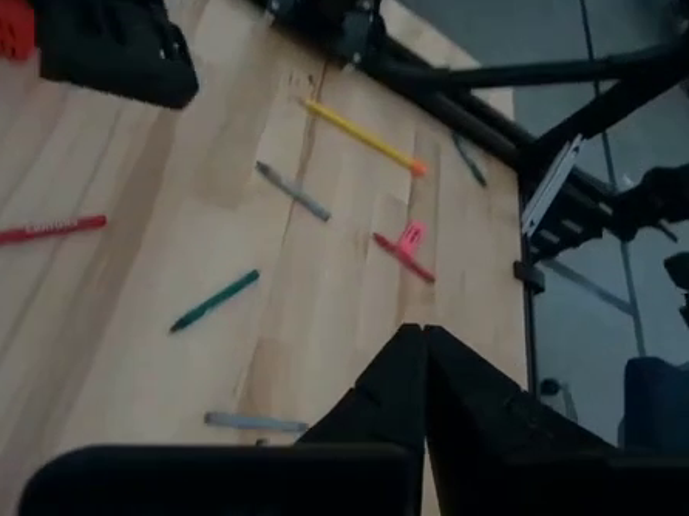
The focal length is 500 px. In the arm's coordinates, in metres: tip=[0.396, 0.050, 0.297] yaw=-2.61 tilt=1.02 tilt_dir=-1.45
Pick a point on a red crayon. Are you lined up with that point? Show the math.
Red crayon: pixel (56, 229)
Going straight down, the gripper lands at: (149, 499)
Gap right in the image ≈ -0.106 m
Gap up in the image ≈ 0.169 m
Image right, in the arm's axes = (cos(yaw), sin(yaw)) = (cos(-2.61), sin(-2.61)) = (-0.862, -0.507)
Image up, in the arm's axes = (-sin(yaw), cos(yaw)) = (0.507, -0.862)
Move = gap right · image right + gap up · image up = -0.106 · (-0.862, -0.507) + 0.169 · (0.507, -0.862) = (0.177, -0.092) m
Target = tip + move = (0.396, 0.050) + (0.177, -0.092) = (0.573, -0.042) m
Distance to move = √(0.177² + (-0.092)²) = 0.199 m
Lined up (within 0.02 m)? 0.199 ≥ 0.02, so no
